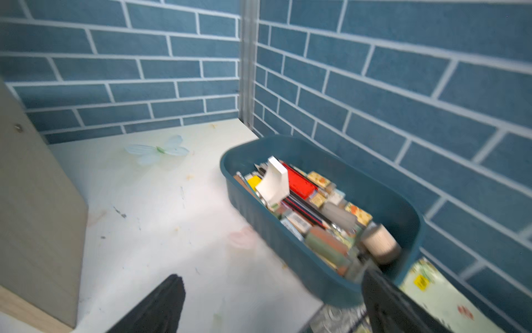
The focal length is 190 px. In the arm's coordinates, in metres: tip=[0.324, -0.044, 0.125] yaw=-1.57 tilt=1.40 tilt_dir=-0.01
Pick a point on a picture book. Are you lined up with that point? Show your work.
Picture book: pixel (431, 290)
Going straight down, the gripper lands: below the picture
Gap right in the picture ≈ 0.195 m
Gap up in the picture ≈ 0.048 m
Picture right, in the arm's axes = (cos(yaw), sin(yaw)) = (cos(-1.57), sin(-1.57)) = (0.001, -1.000)
Picture up, in the arm's axes = (-sin(yaw), cos(yaw)) = (1.000, 0.001)
Move = gap right * picture right + gap up * picture up = 0.195 * (0.001, -1.000) + 0.048 * (1.000, 0.001) = (0.048, -0.195) m
New position = tip + move = (0.324, -0.044) + (0.048, -0.195) = (0.372, -0.239) m
Distance to move = sqrt(0.048^2 + (-0.195)^2) = 0.201 m
Lined up (within 0.02 m)? 0.201 >= 0.02, so no
